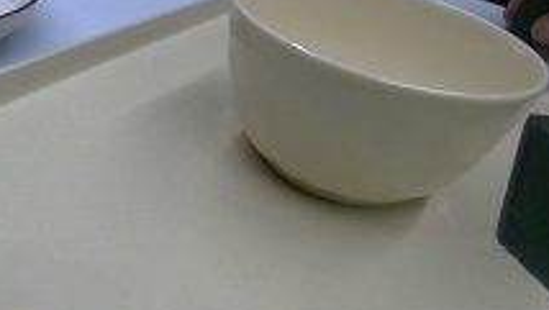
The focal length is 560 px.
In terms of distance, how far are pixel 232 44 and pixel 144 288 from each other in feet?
0.318

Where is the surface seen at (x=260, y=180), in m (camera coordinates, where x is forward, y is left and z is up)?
(0.225, 0.006, -0.010)

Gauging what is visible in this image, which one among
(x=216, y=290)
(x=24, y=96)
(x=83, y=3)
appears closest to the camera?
(x=216, y=290)

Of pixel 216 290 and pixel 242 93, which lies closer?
pixel 216 290

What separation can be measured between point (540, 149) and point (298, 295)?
0.105m

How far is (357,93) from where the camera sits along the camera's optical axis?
0.178 meters

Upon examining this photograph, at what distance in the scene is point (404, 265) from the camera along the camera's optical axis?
0.672 feet

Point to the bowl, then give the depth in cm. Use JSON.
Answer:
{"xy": [375, 85], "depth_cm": 17.4}

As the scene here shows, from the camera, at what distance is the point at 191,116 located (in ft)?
0.833

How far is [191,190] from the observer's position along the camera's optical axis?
0.679ft

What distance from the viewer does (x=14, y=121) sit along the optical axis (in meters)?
0.213

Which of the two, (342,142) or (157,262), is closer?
(157,262)

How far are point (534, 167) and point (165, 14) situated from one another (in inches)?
10.49

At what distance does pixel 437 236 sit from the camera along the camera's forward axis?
0.225 meters

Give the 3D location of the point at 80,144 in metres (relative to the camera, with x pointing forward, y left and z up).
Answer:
(0.212, 0.077, 0.004)

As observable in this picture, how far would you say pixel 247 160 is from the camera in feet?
0.774

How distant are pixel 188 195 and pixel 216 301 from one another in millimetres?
50

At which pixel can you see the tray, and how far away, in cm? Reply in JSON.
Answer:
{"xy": [157, 303], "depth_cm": 15.7}

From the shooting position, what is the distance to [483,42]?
0.255m
